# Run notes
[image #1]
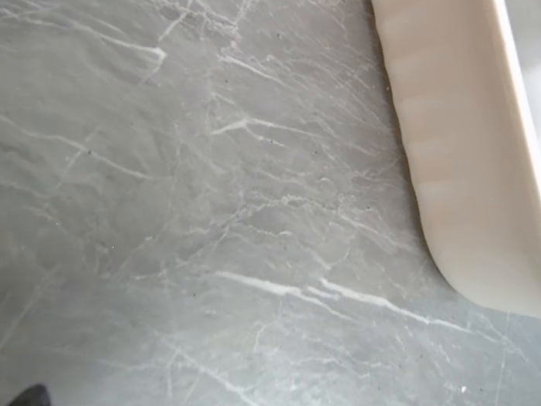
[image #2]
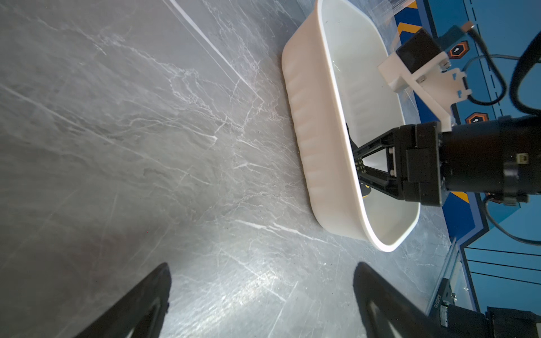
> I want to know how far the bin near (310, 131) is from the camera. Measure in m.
about 0.191 metres
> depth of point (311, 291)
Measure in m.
about 0.190 metres
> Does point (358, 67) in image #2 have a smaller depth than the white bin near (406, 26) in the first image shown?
no
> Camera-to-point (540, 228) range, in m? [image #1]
about 0.155 metres
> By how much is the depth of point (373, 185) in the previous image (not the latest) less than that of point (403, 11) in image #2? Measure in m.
0.428 metres
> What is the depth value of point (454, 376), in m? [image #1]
about 0.216 metres
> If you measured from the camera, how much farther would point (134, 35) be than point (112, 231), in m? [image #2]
about 0.024 metres
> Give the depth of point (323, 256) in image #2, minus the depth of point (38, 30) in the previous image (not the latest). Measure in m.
0.066 metres
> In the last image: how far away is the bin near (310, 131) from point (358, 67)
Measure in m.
about 0.171 metres
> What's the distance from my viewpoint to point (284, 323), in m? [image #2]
about 0.166 metres
